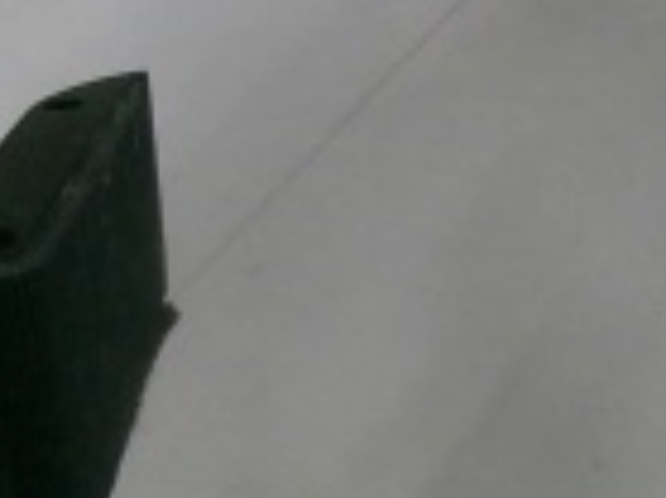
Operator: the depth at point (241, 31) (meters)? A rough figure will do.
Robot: 0.22 m
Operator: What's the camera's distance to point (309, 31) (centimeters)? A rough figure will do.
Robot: 22 cm
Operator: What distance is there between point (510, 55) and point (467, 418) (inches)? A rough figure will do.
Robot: 3 in
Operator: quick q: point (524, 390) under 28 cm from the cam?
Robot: yes
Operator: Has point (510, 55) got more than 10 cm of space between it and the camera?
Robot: yes
